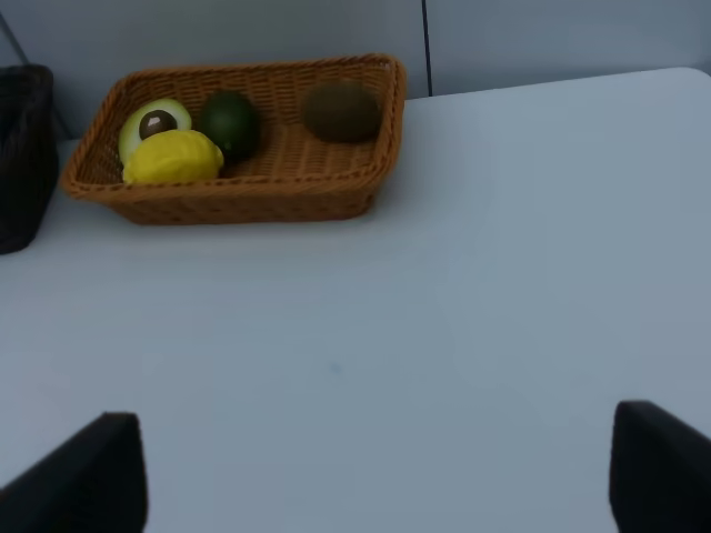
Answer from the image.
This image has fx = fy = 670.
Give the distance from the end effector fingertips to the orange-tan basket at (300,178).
Roughly 43.9 cm.

